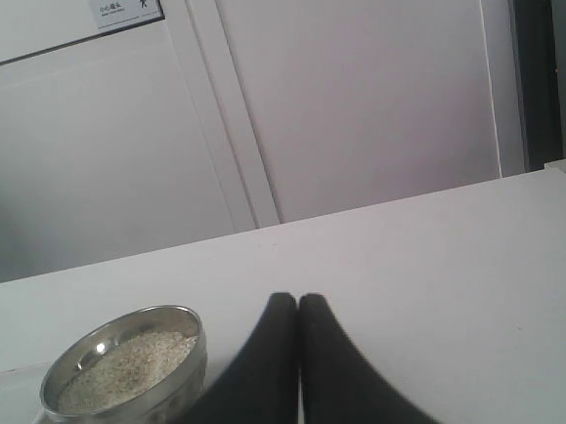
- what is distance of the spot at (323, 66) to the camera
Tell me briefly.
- Approximately 103.5 cm.
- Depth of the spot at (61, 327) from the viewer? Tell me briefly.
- It's 65.8 cm away.
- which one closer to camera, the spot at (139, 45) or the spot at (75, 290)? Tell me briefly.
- It's the spot at (75, 290).
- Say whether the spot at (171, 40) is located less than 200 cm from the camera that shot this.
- yes
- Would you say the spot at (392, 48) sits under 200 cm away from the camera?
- yes
